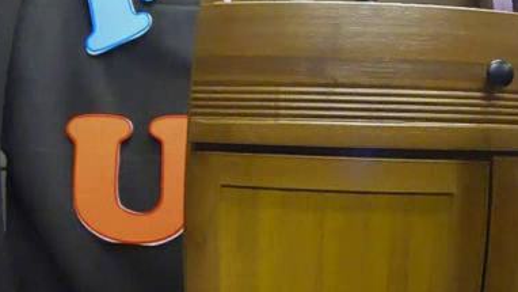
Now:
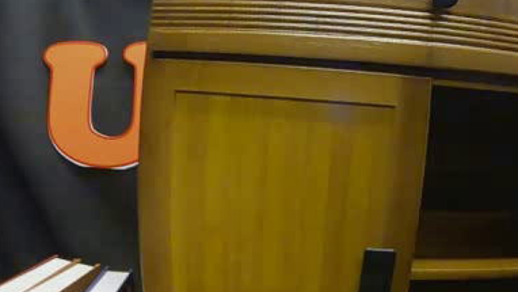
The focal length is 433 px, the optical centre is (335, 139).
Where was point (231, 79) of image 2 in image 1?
[281, 172]
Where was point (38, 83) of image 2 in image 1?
[63, 157]
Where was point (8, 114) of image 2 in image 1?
[33, 188]
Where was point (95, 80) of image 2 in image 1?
[121, 155]
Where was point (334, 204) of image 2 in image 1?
out of view
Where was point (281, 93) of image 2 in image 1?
[335, 185]
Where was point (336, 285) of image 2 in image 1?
out of view
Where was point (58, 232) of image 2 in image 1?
out of view
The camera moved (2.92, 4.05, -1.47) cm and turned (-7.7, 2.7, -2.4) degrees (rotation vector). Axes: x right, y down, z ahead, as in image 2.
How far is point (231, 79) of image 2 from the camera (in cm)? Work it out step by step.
Match in image 1: (281, 172)
Lens distortion: too large to triangulate
Depth ≈ 36.7 cm
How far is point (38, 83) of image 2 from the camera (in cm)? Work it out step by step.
Match in image 1: (63, 157)
Lens distortion: too large to triangulate
Depth ≈ 73.5 cm
